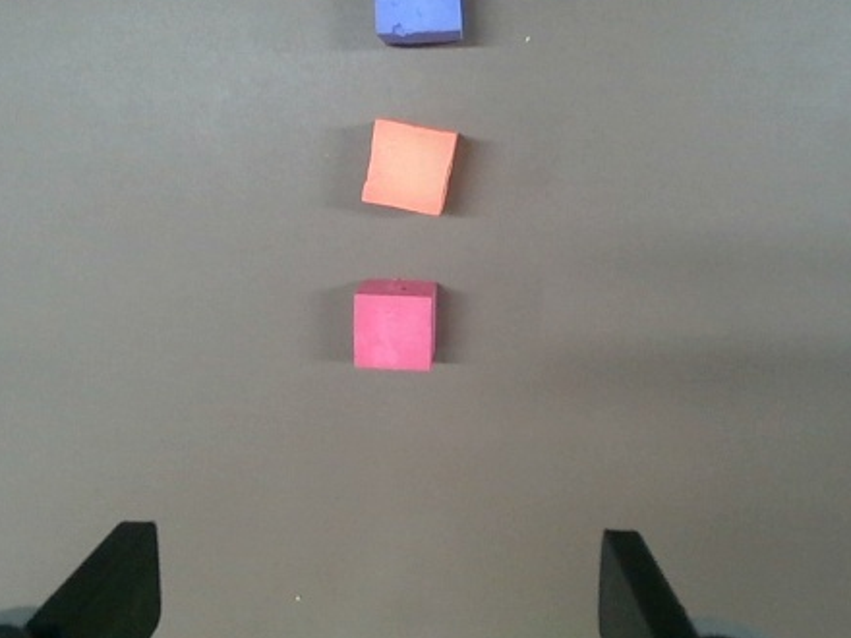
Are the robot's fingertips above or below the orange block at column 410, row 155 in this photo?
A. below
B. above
A
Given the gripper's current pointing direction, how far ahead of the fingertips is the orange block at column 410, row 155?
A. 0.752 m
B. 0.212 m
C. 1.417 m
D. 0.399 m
D
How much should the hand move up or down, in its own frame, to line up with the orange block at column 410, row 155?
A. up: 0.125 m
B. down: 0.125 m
A
